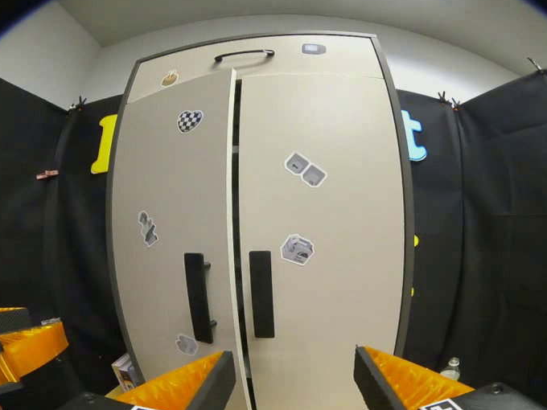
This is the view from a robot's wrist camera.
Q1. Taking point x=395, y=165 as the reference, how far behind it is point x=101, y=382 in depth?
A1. How much farther point x=101, y=382 is than point x=395, y=165 from the camera: 13.6 in.

